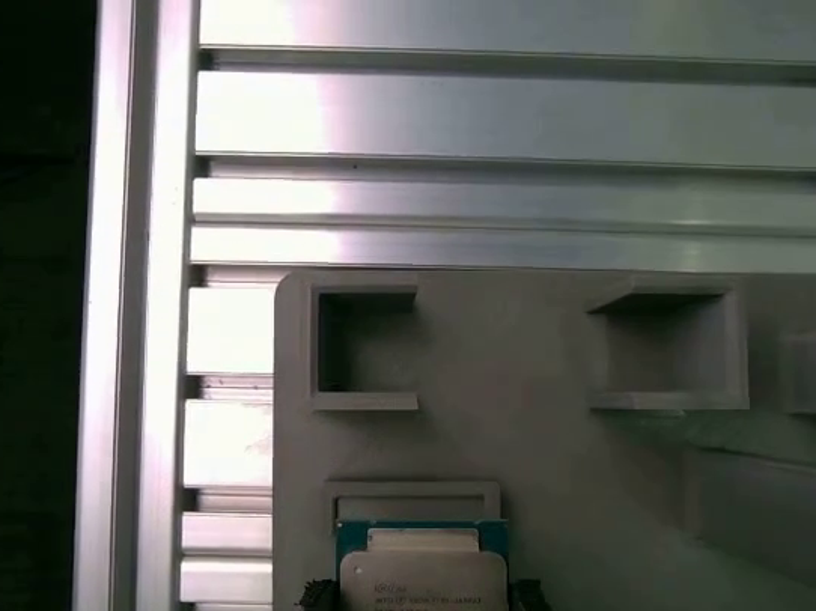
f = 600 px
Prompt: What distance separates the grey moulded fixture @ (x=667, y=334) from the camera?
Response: Maybe 200 millimetres.

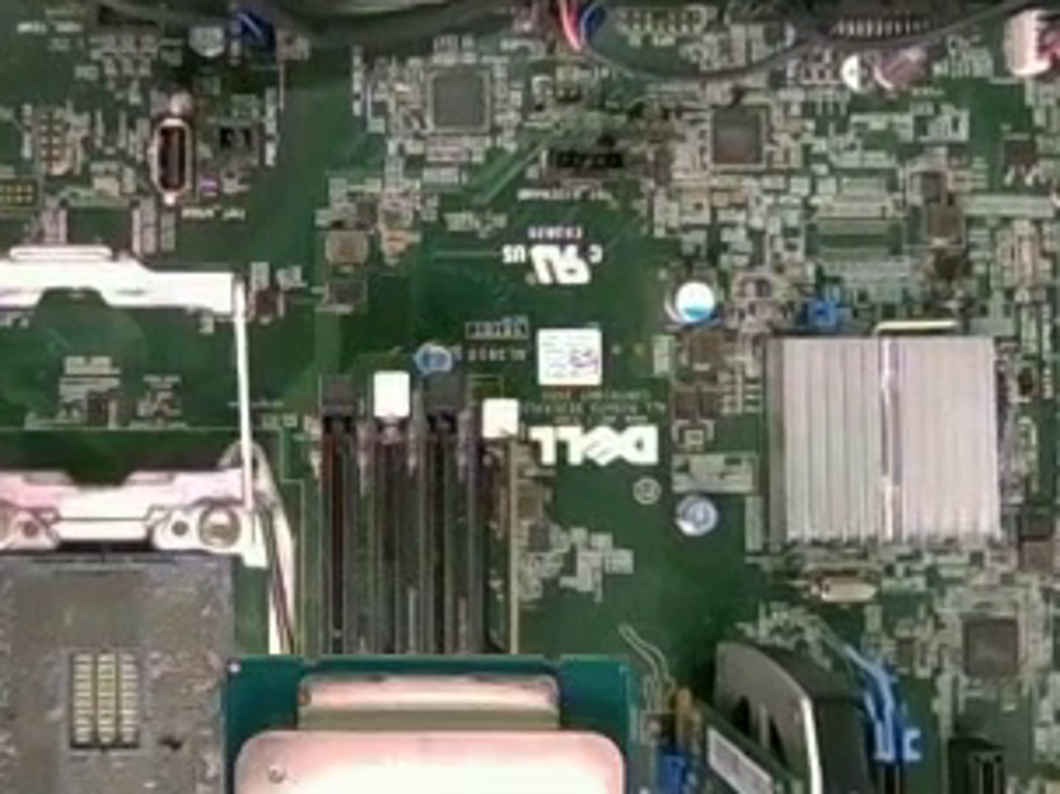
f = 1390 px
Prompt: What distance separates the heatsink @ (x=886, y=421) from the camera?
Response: Maybe 280 millimetres.

